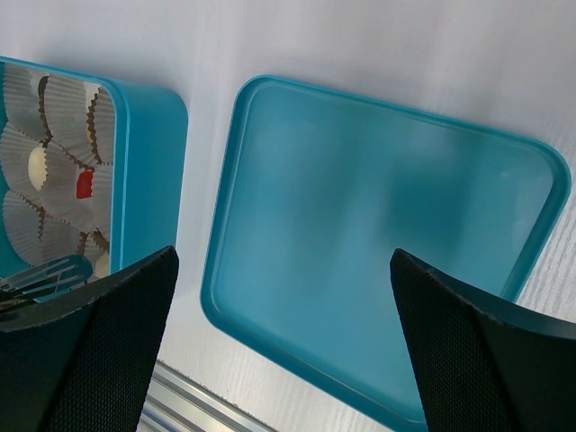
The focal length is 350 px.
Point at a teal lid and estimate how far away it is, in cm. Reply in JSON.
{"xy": [377, 224], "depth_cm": 20.9}
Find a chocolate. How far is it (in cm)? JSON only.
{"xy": [84, 184], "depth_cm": 30.0}
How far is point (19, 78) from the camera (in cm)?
29.9
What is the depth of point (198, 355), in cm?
29.7
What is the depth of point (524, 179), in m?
0.17
